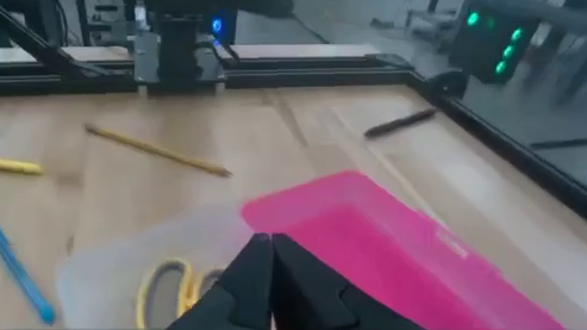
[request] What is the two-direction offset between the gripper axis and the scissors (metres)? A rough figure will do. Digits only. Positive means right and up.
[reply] [-0.04, -0.10]
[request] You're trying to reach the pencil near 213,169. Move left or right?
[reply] left
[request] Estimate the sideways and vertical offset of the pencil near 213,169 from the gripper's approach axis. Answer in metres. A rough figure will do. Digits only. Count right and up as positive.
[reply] [-0.04, -0.07]
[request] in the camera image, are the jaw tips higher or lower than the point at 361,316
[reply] higher
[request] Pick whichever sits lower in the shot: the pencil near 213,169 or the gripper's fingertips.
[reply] the gripper's fingertips
